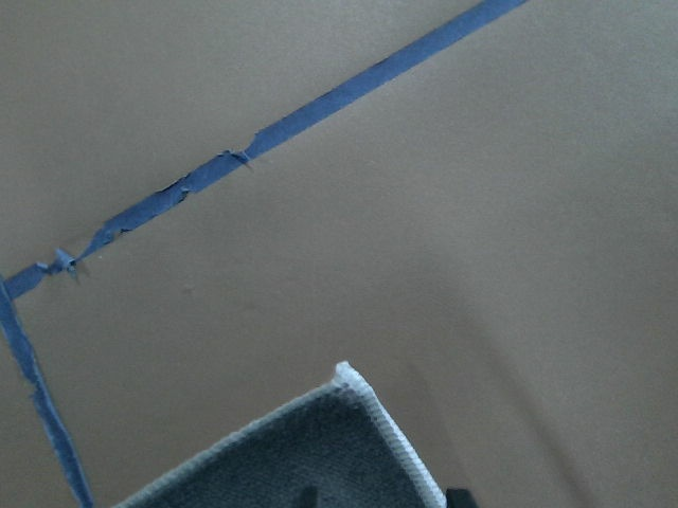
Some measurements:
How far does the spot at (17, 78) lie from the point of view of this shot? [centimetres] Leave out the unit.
23.7
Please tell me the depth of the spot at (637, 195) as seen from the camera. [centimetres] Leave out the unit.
20.0
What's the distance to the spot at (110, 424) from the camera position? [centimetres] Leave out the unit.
21.2
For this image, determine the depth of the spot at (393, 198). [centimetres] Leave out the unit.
21.1
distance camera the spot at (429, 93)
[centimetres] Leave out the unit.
21.4
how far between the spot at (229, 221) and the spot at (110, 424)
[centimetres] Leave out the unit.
10.2
